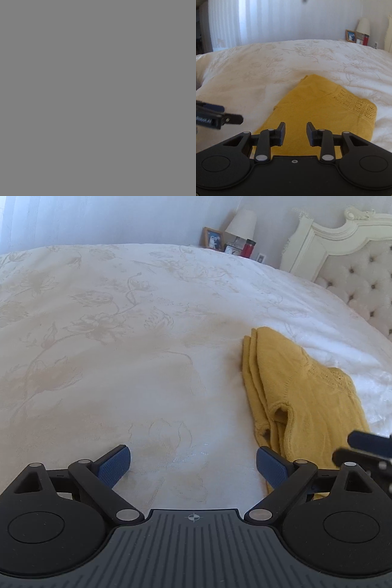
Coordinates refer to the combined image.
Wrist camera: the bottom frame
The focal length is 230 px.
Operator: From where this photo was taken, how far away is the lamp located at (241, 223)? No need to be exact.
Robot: ~121 cm
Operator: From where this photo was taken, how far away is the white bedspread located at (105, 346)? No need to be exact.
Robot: ~22 cm
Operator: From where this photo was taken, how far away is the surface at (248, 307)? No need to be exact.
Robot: ~42 cm
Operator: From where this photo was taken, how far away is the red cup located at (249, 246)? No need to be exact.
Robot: ~112 cm
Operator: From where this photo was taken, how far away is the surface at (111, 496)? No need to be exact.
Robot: ~7 cm
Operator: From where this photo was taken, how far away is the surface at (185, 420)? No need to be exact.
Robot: ~19 cm
